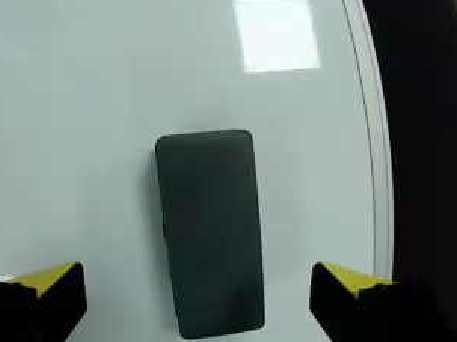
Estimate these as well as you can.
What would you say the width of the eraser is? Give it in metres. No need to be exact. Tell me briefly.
roughly 0.05 m

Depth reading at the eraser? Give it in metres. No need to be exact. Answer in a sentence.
I'd estimate 0.15 m.

